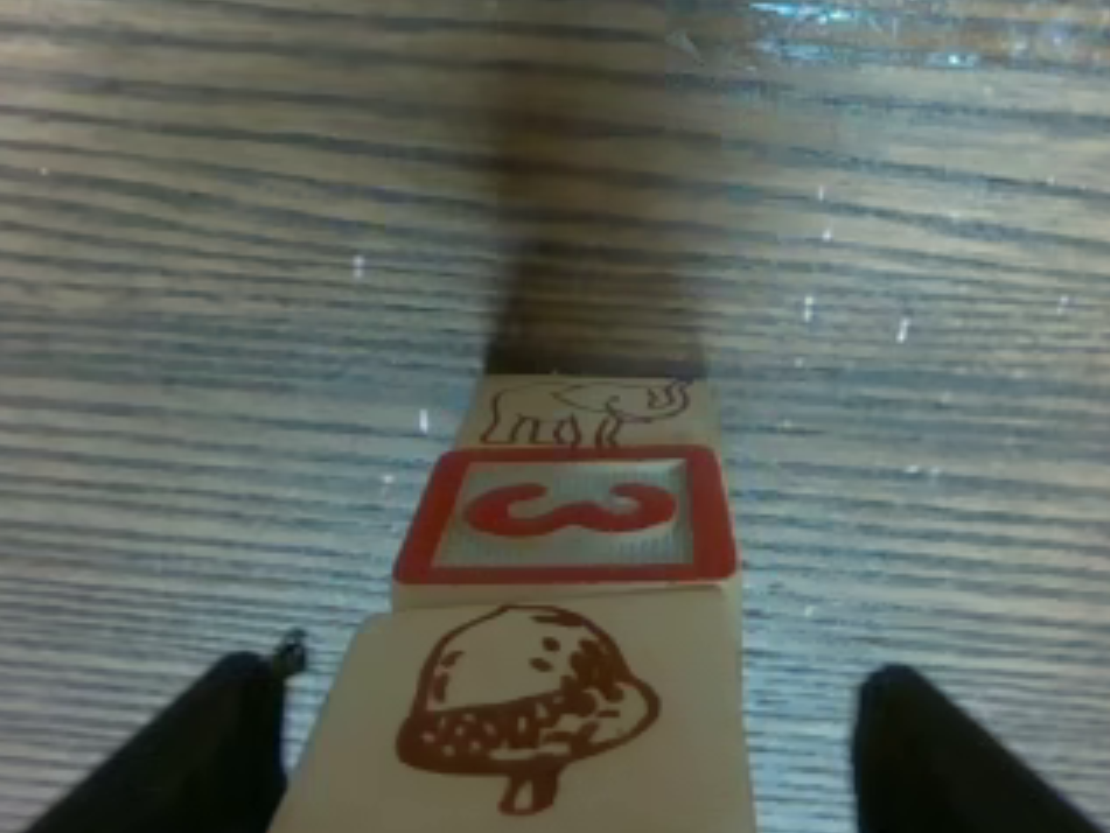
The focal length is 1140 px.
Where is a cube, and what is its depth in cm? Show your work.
Position in the image: (526, 754)
Opposite edges: (308, 748), (745, 732)
Size in pixels = √((745 - 308)² + (748 - 732)²) = 437 px
Real size ≈ 3.0 cm
Depth = focal length × real size / size in pixels = 1140 × 3.0 / 437 = 7.8 cm
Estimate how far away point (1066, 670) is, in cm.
16.3
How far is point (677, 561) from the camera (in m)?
0.097
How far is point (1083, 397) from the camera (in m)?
0.152
